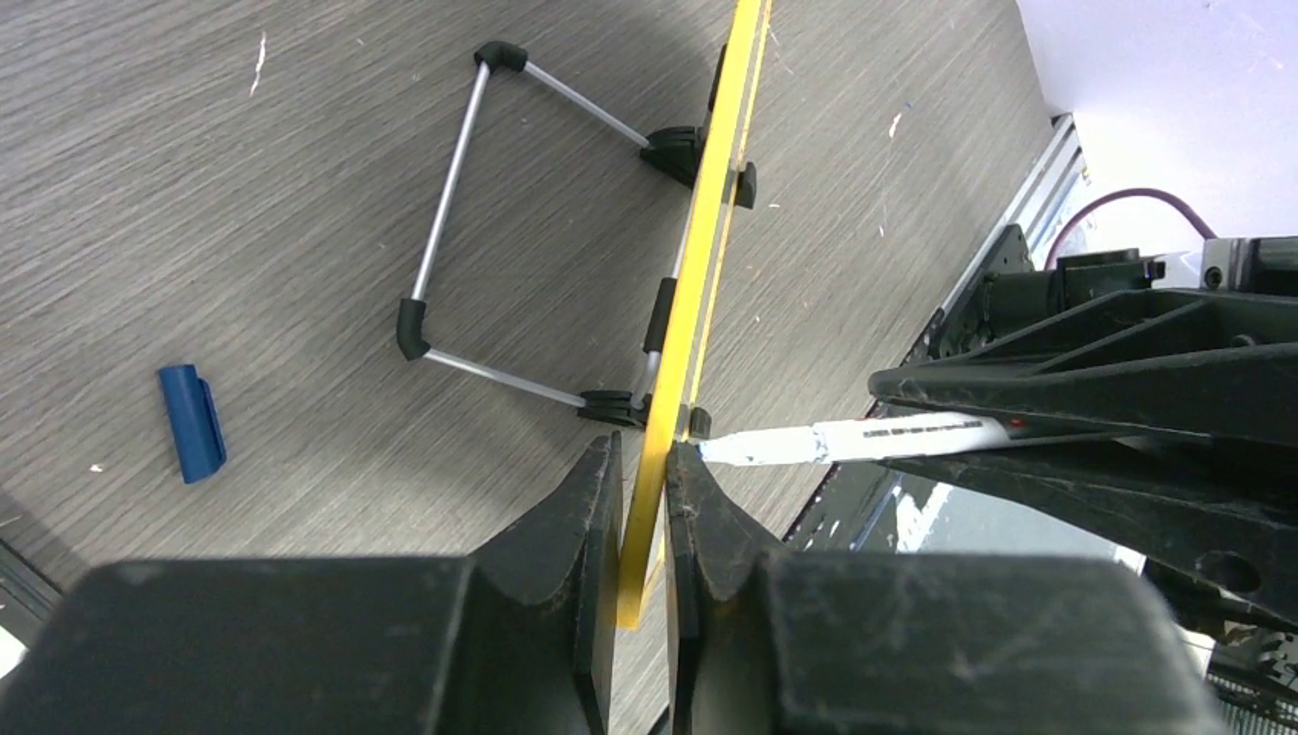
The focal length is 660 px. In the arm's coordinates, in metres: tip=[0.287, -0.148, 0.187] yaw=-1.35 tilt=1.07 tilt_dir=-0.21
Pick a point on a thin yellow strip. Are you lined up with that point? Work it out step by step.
Thin yellow strip: pixel (707, 230)
Where the gripper would land if it went straight down: (401, 428)
Gap right in the picture ~ 0.009 m
Gap up in the picture ~ 0.048 m
Picture right, in the arm's axes = (cos(yaw), sin(yaw)) = (cos(-1.35), sin(-1.35)) = (0.219, -0.976)
Picture up, in the arm's axes = (-sin(yaw), cos(yaw)) = (0.976, 0.219)
Move = gap right * picture right + gap up * picture up = 0.009 * (0.219, -0.976) + 0.048 * (0.976, 0.219) = (0.049, 0.002) m
Target = tip + move = (0.287, -0.148) + (0.049, 0.002) = (0.336, -0.146) m
Length of the move = sqrt(0.049**2 + 0.002**2) = 0.049 m
Lined up (within 0.02 m)? 0.049 >= 0.02, so no
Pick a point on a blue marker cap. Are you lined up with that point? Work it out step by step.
Blue marker cap: pixel (190, 421)
Where the gripper would land if it went straight down: (401, 428)
Gap right in the picture ~ -0.077 m
Gap up in the picture ~ 0.004 m
Picture right, in the arm's axes = (cos(yaw), sin(yaw)) = (cos(-1.35), sin(-1.35)) = (0.219, -0.976)
Picture up, in the arm's axes = (-sin(yaw), cos(yaw)) = (0.976, 0.219)
Move = gap right * picture right + gap up * picture up = -0.077 * (0.219, -0.976) + 0.004 * (0.976, 0.219) = (-0.013, 0.076) m
Target = tip + move = (0.287, -0.148) + (-0.013, 0.076) = (0.274, -0.072) m
Length of the move = sqrt((-0.013)**2 + 0.076**2) = 0.077 m
Lined up (within 0.02 m)? 0.077 >= 0.02, so no
